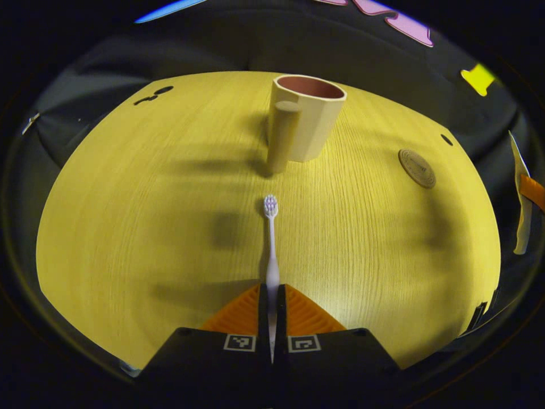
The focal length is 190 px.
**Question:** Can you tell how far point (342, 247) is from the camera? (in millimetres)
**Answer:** Around 165 mm.

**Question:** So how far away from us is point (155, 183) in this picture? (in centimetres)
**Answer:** 18 cm, roughly.

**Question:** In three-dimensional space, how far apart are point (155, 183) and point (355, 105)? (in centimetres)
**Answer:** 41 cm or so.

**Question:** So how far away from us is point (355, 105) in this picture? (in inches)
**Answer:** I'd estimate 13 in.

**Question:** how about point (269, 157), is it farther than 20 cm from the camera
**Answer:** No.

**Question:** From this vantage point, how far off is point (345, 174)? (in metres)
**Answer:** Estimated at 0.21 m.

